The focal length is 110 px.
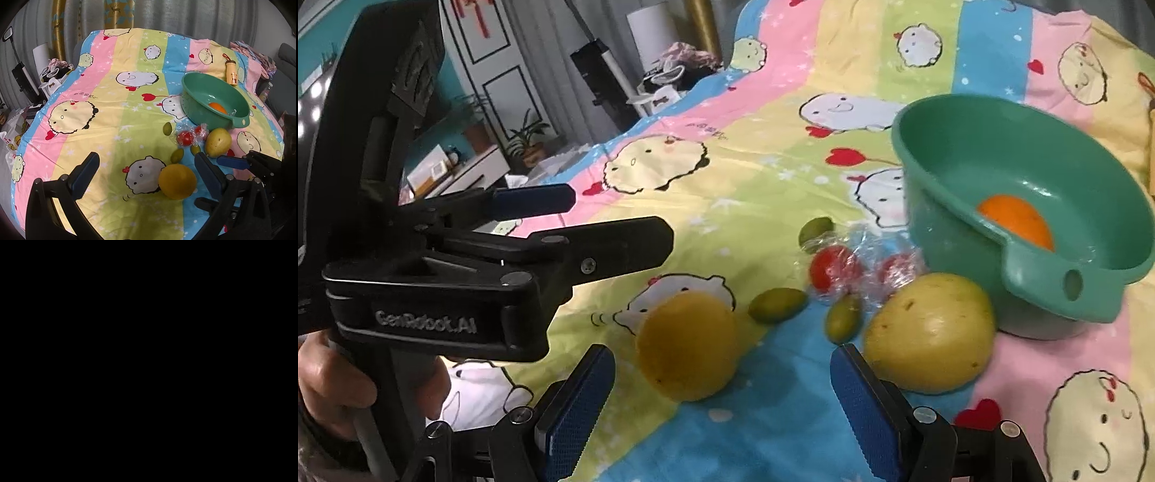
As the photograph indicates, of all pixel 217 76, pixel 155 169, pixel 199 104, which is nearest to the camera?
pixel 155 169

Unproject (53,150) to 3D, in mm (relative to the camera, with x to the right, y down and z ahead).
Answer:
(-212, 65, 181)

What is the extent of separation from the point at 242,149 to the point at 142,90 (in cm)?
34.5

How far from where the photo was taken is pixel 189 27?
2.235 ft

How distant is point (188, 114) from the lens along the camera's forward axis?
0.267m

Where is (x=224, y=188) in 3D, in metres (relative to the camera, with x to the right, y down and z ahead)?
(0.053, 0.047, 0.055)

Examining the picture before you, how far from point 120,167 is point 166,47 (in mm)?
531

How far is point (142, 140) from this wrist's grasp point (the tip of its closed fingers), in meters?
0.095

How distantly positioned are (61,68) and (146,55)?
0.490 m

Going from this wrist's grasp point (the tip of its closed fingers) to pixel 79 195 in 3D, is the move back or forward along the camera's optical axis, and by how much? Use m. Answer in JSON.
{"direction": "back", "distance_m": 0.072}

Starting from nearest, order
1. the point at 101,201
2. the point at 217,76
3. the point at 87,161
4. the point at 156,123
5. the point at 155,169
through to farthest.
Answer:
the point at 87,161, the point at 101,201, the point at 155,169, the point at 156,123, the point at 217,76

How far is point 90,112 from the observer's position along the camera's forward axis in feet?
0.883

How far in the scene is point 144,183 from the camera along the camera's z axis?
16.2 centimetres

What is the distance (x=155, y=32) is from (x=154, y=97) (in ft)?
1.312

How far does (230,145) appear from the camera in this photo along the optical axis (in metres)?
0.178

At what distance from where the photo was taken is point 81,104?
11.19 inches

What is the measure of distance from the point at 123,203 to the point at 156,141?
0.134 meters

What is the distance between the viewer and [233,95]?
0.938ft

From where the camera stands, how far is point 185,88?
0.235m

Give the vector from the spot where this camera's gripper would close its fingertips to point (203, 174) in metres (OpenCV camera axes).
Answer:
(0.049, 0.013, -0.046)

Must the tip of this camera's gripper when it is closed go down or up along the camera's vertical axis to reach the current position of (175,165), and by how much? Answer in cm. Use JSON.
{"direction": "down", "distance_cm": 3.1}

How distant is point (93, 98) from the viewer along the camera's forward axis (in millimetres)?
312

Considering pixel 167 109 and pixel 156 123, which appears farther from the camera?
pixel 167 109

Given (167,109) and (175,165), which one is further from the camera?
(167,109)

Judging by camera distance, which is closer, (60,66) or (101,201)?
(101,201)

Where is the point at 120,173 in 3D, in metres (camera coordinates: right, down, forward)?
(-0.047, 0.089, 0.173)

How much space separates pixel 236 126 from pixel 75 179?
0.253 meters
